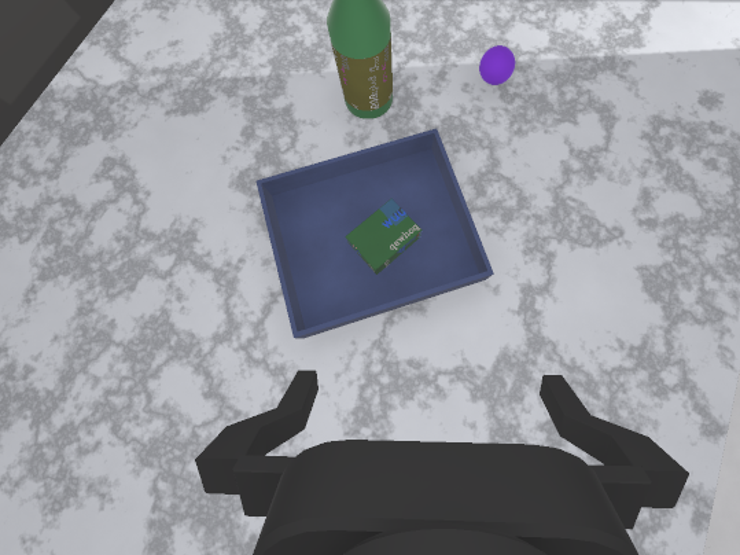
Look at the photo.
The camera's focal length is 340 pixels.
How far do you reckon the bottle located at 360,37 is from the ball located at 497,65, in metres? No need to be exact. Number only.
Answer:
0.16
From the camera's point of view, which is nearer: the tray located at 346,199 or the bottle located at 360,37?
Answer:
bottle
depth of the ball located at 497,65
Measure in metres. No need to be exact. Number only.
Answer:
0.35
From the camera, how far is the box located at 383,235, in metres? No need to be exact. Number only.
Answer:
0.34
